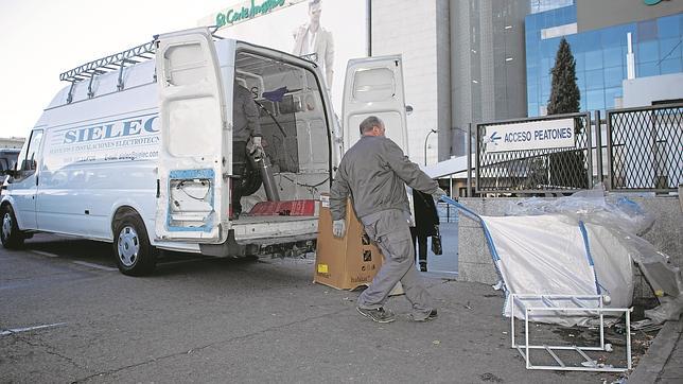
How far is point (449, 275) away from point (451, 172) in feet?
31.9

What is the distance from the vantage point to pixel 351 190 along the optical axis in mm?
4625

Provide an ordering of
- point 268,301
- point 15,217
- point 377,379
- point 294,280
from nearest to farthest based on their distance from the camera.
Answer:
point 377,379 < point 268,301 < point 294,280 < point 15,217

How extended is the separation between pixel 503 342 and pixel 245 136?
4217 mm

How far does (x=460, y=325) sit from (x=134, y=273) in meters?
4.06

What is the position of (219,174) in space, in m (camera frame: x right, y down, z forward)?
(-1.23, -0.18, 5.20)

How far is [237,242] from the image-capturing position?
5.36 m

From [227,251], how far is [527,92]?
47905 millimetres

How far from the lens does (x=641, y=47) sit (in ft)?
121

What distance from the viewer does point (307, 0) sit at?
2299 inches

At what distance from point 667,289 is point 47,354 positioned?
4.71 meters

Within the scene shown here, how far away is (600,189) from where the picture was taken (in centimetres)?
438

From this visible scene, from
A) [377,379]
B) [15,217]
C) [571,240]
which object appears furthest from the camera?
[15,217]

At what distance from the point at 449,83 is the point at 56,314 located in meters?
49.1

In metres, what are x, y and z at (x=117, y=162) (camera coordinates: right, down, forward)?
(-2.86, -0.37, 6.59)

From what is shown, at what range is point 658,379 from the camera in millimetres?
2906

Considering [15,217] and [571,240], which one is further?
[15,217]

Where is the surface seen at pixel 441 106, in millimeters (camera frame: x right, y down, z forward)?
(9503, -8095, 49031)

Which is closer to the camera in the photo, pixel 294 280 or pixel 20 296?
pixel 20 296

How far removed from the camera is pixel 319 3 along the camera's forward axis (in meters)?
57.0

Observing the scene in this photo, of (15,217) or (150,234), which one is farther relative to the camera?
(15,217)

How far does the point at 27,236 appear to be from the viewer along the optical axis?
919 cm

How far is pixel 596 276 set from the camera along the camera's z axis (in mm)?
4039
